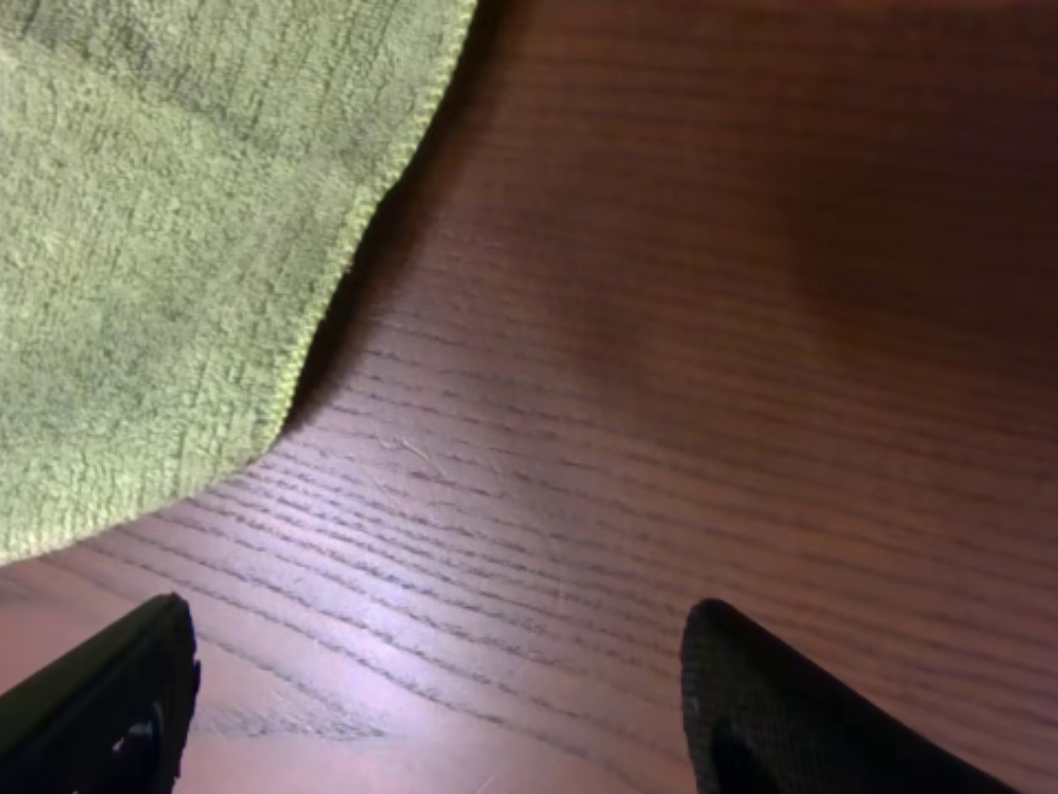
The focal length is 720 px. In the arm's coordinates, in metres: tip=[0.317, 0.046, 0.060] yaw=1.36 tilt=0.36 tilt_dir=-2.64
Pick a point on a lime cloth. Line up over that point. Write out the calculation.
Lime cloth: at (65, 184)
Spot straight below the gripper: (510, 497)
Error right in the image ≈ -0.115 m
Error up in the image ≈ 0.074 m
Image right, in the arm's axes = (cos(yaw), sin(yaw)) = (cos(1.36), sin(1.36)) = (0.209, 0.978)
Image up, in the arm's axes = (-sin(yaw), cos(yaw)) = (-0.978, 0.209)
Move = error right * image right + error up * image up = -0.115 * (0.209, 0.978) + 0.074 * (-0.978, 0.209) = (-0.096, -0.097) m
Target = tip + move = (0.317, 0.046) + (-0.096, -0.097) = (0.221, -0.051) m
Distance to move = sqrt((-0.096)^2 + (-0.097)^2) = 0.136 m
Lined up already (within 0.02 m)? 0.136 >= 0.02, so no
